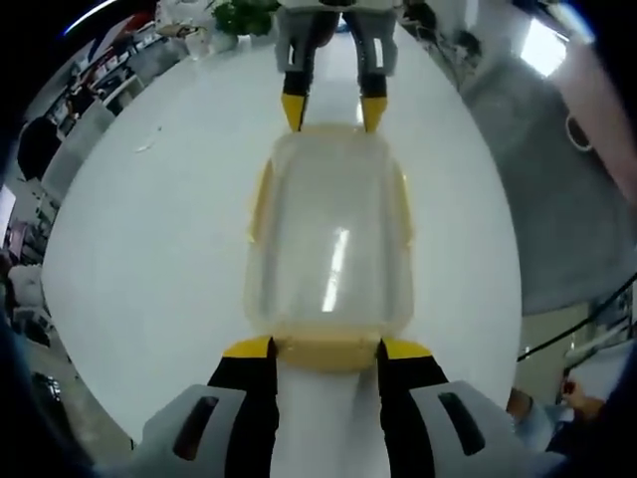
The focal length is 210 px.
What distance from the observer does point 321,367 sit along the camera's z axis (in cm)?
10.9

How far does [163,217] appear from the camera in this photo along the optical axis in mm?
197

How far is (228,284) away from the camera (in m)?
0.167

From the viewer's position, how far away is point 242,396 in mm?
55

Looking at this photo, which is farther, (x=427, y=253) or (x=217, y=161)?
(x=217, y=161)

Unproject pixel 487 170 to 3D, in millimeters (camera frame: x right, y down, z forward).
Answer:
(221, -94, 214)

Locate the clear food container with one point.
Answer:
(330, 239)

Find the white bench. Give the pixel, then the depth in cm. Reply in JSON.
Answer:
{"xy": [149, 249], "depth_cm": 18.1}

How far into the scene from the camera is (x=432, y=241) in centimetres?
17.8

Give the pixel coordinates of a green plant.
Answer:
[244,15]

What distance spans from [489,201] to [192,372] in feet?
1.190

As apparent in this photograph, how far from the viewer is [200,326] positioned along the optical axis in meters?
0.152

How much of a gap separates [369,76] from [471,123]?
25.0 cm

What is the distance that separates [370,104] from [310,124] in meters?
0.107

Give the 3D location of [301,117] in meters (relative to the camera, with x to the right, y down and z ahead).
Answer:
(-0.023, -0.116, 0.176)

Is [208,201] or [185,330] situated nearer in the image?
[185,330]

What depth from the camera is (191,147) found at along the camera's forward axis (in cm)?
24.2

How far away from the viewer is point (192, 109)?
11.66 inches

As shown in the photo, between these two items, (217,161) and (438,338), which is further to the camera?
(217,161)

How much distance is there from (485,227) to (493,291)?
0.070 meters
